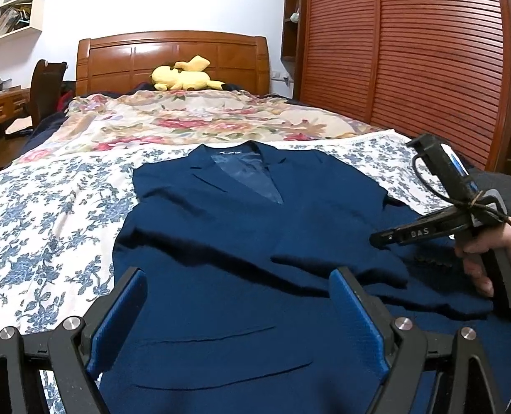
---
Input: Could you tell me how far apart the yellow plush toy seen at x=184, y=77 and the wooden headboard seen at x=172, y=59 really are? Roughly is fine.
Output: 23 centimetres
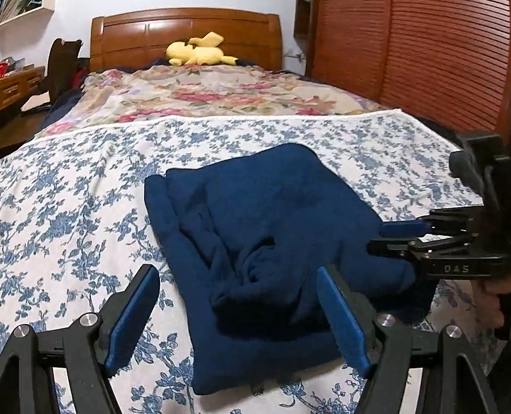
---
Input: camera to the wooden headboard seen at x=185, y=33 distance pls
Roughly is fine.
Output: 139 centimetres
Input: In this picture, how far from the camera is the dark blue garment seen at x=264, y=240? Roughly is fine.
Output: 17 centimetres
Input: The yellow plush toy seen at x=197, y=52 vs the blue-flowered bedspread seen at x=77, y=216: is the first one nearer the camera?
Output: no
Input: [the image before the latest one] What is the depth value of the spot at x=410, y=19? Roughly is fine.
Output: 70 centimetres
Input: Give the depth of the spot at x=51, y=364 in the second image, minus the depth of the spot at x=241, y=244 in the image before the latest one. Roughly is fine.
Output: -21 centimetres
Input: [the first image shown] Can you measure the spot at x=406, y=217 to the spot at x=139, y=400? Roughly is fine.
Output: 42 centimetres
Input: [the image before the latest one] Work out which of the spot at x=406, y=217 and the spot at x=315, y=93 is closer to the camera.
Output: the spot at x=406, y=217
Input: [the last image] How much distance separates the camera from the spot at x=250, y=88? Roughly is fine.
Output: 113 centimetres
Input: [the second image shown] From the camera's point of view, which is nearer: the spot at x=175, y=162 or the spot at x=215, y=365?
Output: the spot at x=215, y=365
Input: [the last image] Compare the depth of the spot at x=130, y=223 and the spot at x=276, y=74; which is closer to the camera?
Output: the spot at x=130, y=223
